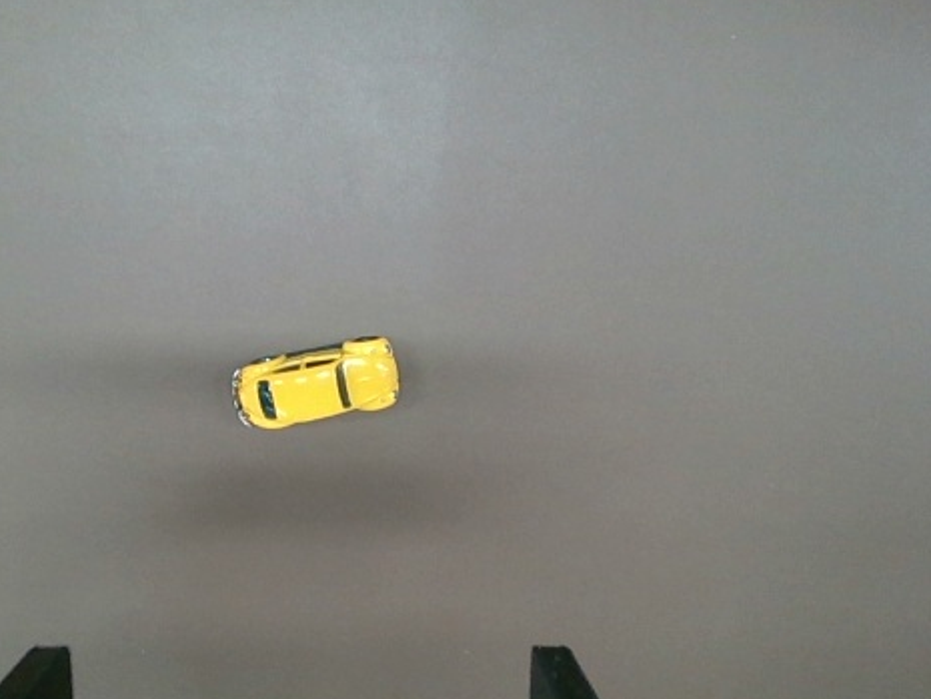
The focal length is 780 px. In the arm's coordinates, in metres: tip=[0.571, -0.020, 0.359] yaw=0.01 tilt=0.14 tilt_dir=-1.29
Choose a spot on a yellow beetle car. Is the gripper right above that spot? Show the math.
Yellow beetle car: pixel (353, 375)
Going straight down, the gripper lands at: (315, 339)
Gap right in the image ≈ 0.023 m
Gap up in the image ≈ -0.017 m
Image right, in the arm's axes = (cos(yaw), sin(yaw)) = (cos(0.01), sin(0.01)) = (1.000, 0.010)
Image up, in the arm's axes = (-sin(yaw), cos(yaw)) = (-0.010, 1.000)
Move = gap right * image right + gap up * image up = 0.023 * (1.000, 0.010) + (-0.017) * (-0.010, 1.000) = (0.023, -0.017) m
Target = tip + move = (0.571, -0.020) + (0.023, -0.017) = (0.594, -0.037) m
Distance to move = sqrt(0.023^2 + (-0.017)^2) = 0.029 m
Lined up (within 0.02 m)? 0.029 >= 0.02, so no
